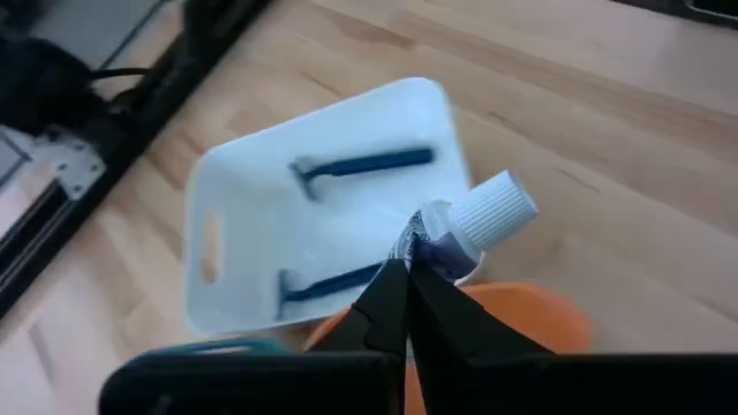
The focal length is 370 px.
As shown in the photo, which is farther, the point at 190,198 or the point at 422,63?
the point at 422,63

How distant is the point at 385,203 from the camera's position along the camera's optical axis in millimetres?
303

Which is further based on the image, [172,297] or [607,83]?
[172,297]

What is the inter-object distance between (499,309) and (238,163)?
0.216 metres

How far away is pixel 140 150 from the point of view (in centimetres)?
43.3

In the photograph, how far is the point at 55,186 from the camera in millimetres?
439

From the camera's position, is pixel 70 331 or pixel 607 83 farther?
pixel 70 331

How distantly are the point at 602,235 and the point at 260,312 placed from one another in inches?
9.94

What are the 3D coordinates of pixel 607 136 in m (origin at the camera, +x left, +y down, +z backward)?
(-0.168, -0.053, -0.265)

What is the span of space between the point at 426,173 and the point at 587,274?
0.133 m

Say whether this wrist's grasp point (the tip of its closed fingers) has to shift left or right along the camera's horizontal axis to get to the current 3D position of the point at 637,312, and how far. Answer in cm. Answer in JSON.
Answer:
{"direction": "right", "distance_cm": 15.0}

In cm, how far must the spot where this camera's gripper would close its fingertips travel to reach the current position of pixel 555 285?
17.6

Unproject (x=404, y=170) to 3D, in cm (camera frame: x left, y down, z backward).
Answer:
(-2.6, -3.4, -30.6)

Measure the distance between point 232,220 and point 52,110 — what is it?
0.771 ft

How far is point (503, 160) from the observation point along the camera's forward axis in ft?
0.935

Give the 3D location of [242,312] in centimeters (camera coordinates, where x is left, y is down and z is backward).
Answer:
(9.7, 7.6, -27.8)

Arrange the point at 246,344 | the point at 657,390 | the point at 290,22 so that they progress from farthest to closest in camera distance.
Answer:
the point at 290,22 > the point at 246,344 > the point at 657,390

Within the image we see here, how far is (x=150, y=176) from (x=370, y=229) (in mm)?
280

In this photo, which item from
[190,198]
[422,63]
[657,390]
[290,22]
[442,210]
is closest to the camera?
[657,390]

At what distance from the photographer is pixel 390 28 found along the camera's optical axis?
373 millimetres

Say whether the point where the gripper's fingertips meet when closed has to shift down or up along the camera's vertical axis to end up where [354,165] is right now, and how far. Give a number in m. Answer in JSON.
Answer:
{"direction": "up", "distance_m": 0.056}

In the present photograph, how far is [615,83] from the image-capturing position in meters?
0.276

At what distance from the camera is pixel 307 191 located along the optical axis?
0.324 metres

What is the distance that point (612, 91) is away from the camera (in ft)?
0.902

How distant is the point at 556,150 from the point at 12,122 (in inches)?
18.75

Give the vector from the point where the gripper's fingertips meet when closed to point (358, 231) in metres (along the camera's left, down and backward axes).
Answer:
(0.022, -0.003, -0.194)

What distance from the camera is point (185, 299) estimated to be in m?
0.244
